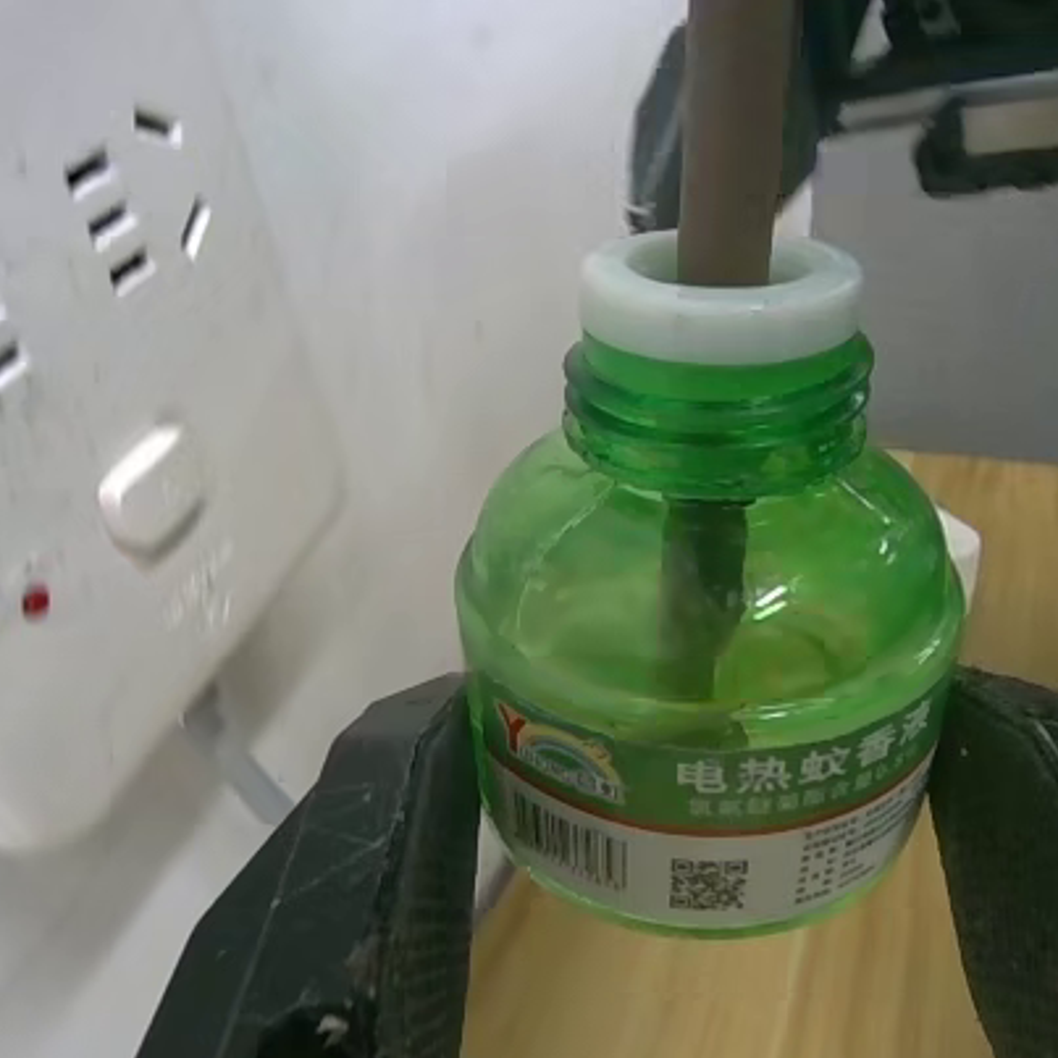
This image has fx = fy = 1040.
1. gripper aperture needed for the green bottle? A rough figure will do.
Probably around 0.04 metres.
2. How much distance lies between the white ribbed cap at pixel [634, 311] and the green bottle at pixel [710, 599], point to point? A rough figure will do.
Roughly 0.02 metres.
